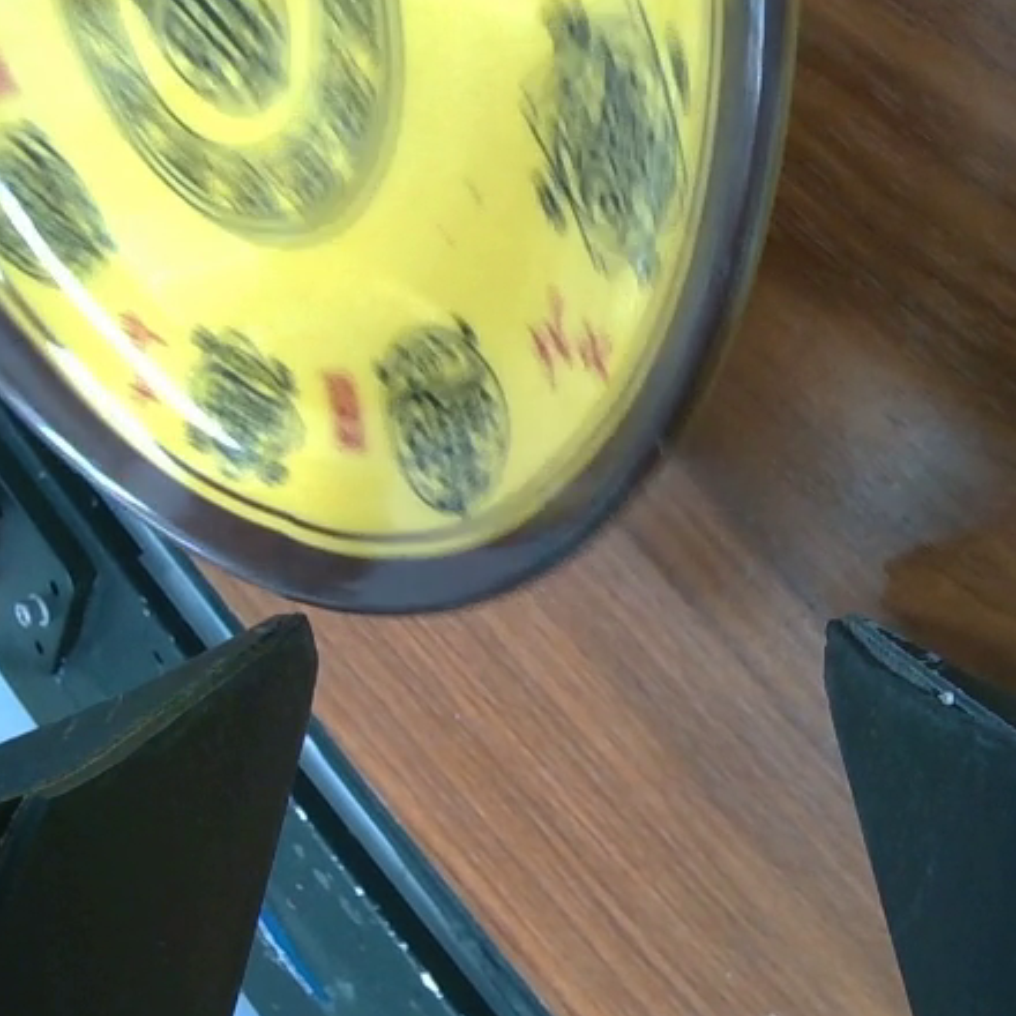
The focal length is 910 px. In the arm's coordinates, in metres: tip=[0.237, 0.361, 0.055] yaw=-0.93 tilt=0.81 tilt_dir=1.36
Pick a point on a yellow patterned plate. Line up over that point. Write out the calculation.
Yellow patterned plate: at (356, 255)
Spot straight below the gripper: (690, 560)
Error right in the picture: about -0.006 m
Error up in the picture: about 0.061 m
Picture right, in the arm's axes = (cos(yaw), sin(yaw)) = (cos(-0.93), sin(-0.93)) = (0.598, -0.802)
Picture up, in the arm's axes = (-sin(yaw), cos(yaw)) = (0.802, 0.598)
Move = error right * picture right + error up * picture up = -0.006 * (0.598, -0.802) + 0.061 * (0.802, 0.598) = (0.045, 0.041) m
Target = tip + move = (0.237, 0.361) + (0.045, 0.041) = (0.282, 0.402) m
Distance to move = sqrt(0.045^2 + 0.041^2) = 0.061 m
Lined up to begin with (within 0.02 m)? 0.061 >= 0.02, so no
